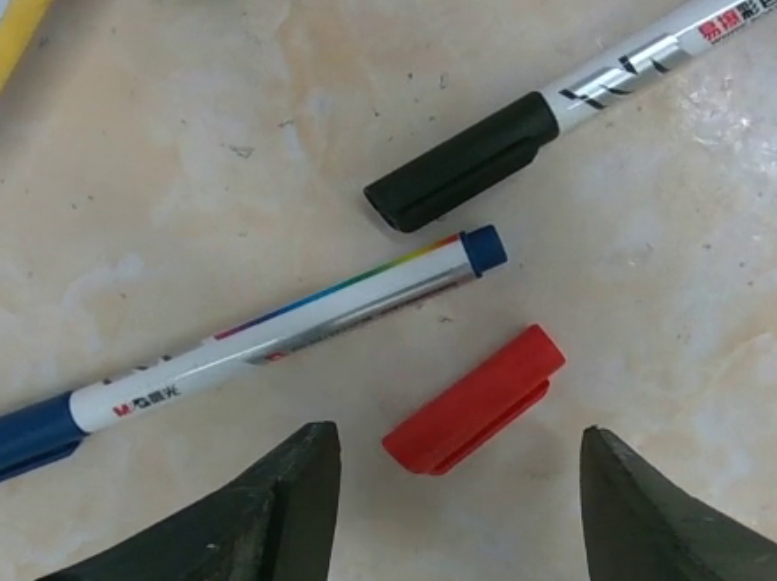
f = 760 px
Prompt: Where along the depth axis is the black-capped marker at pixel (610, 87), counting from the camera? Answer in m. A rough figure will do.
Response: 0.15 m.

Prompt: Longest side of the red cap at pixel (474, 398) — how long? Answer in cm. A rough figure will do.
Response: 4 cm.

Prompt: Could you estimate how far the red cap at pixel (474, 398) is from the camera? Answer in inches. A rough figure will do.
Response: 6 in.

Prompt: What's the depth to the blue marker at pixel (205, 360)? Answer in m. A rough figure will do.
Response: 0.16 m.

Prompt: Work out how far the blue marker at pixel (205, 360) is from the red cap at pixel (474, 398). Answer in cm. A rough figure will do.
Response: 6 cm.

